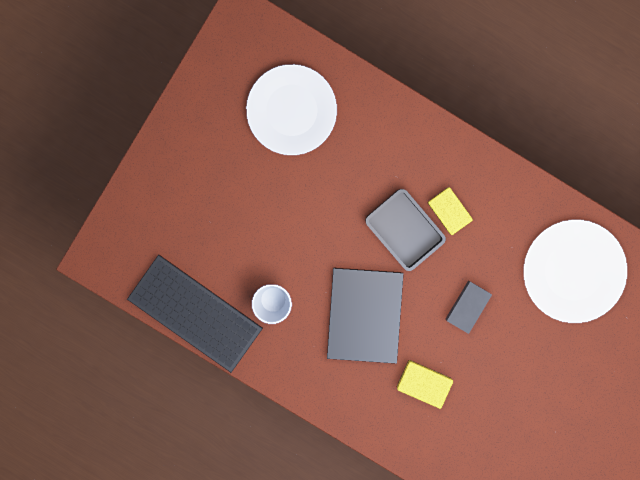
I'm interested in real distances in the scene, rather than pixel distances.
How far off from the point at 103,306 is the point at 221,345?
77.5cm

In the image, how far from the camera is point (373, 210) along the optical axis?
9.861 ft

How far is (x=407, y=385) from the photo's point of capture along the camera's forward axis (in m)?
2.995

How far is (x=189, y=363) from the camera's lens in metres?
3.687

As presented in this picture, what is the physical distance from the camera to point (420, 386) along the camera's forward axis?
2995 mm

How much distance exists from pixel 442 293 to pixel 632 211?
0.907 meters

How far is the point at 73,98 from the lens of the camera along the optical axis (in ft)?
11.958

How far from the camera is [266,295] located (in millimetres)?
3018

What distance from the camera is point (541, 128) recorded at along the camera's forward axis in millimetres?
3652

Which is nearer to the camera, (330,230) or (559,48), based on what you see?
(330,230)

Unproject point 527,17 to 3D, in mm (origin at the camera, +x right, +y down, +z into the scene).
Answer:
(589, -632, 3635)

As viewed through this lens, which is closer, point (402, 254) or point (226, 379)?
point (402, 254)

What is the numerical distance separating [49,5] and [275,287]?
1.211 metres

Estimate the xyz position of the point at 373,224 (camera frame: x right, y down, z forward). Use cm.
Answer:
(12.6, -3.6, 301.0)

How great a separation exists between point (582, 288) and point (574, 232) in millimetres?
134

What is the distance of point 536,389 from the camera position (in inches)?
119.49
